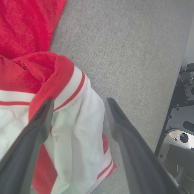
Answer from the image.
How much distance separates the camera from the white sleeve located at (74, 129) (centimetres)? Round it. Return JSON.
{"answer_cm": 12}
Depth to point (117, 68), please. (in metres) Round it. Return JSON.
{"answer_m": 0.18}
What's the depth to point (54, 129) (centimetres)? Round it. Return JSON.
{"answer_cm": 12}
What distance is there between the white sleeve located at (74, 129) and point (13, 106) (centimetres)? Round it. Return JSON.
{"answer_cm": 6}
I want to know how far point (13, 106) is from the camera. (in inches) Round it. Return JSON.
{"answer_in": 4}
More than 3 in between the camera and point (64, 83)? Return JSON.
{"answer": true}
